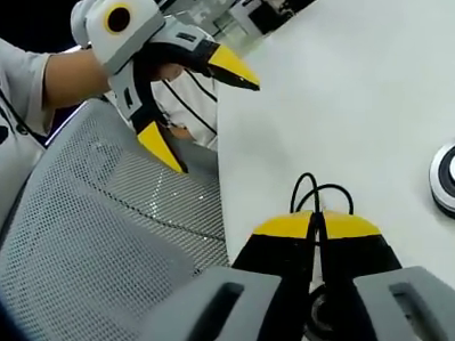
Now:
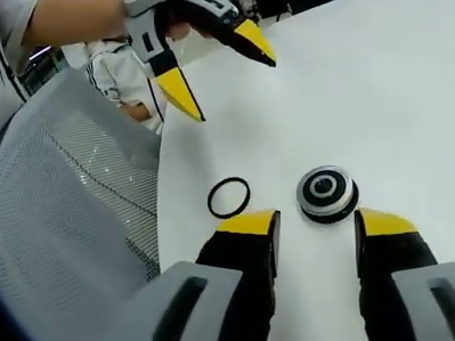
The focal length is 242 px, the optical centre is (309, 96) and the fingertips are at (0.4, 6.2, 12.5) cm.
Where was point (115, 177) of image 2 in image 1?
[184, 199]
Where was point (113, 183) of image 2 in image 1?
[179, 208]
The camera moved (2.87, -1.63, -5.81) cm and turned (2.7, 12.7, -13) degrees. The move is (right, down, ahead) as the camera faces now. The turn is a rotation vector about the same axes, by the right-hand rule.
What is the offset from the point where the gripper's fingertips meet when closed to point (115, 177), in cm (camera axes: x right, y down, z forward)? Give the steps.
In image 1: (184, 199)
Lens distortion: too large to triangulate
Depth ≈ 20.5 cm
Right of the camera ≈ -23.0 cm
Down from the camera ≈ 9.6 cm
Offset = (right, down, depth) − fingertips = (-23.0, 9.6, 20.5) − (0.4, 6.2, 12.5) = (-23.4, 3.4, 8.0) cm
If I closed now, would that point be between the fingertips? no
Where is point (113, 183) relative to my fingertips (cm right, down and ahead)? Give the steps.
In image 1: (179, 208)
Lens distortion: too large to triangulate
Depth ≈ 19.8 cm
Right of the camera ≈ -22.9 cm
Down from the camera ≈ 10.1 cm
Offset = (right, down, depth) − fingertips = (-22.9, 10.1, 19.8) − (0.4, 6.2, 12.5) = (-23.3, 3.9, 7.3) cm
If I closed now, would that point be between the fingertips? no
